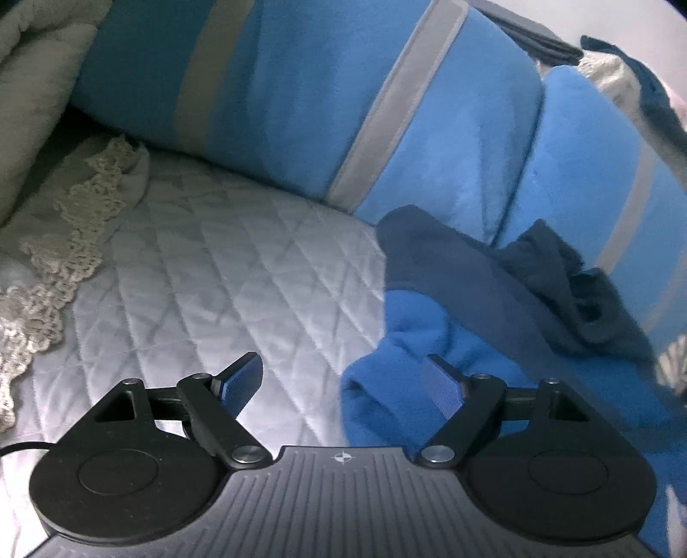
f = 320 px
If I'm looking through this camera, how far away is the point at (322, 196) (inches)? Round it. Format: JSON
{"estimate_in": 14}

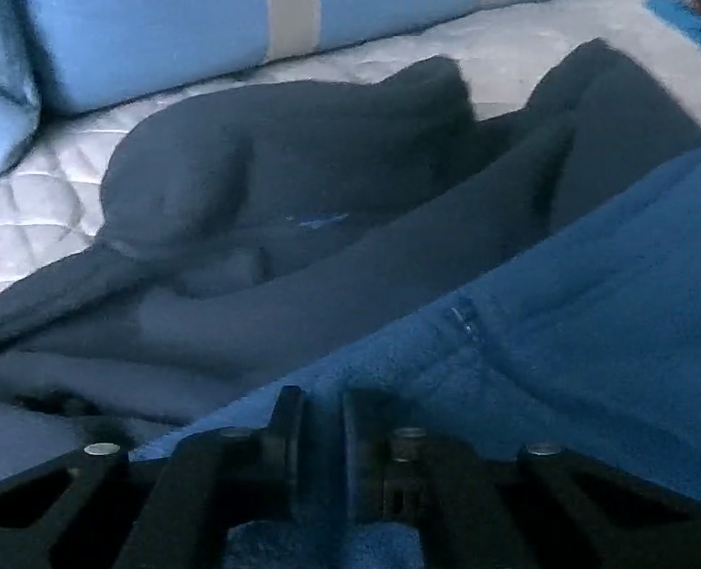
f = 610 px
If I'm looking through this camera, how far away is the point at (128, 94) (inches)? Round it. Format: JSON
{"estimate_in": 16}

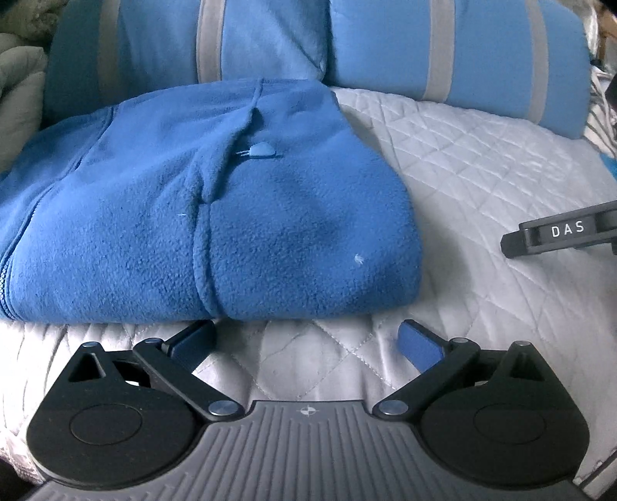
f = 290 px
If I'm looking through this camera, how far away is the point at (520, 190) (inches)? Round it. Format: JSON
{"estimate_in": 10}

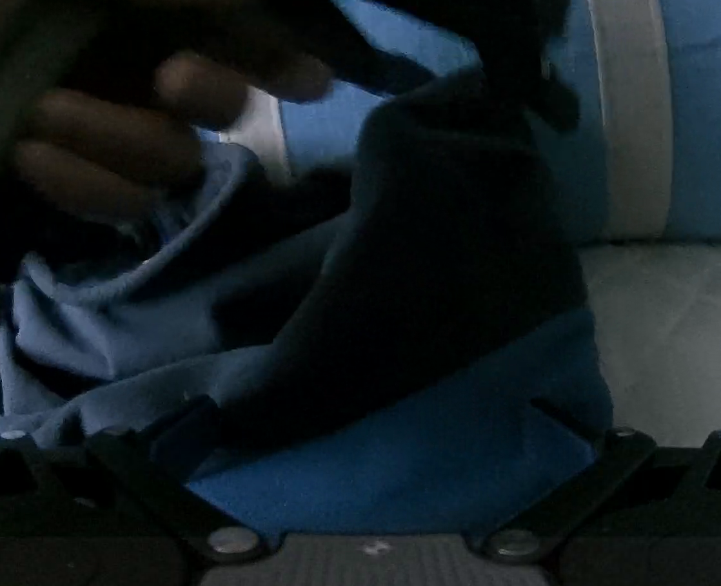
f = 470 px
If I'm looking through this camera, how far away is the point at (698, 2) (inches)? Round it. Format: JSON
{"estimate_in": 7}

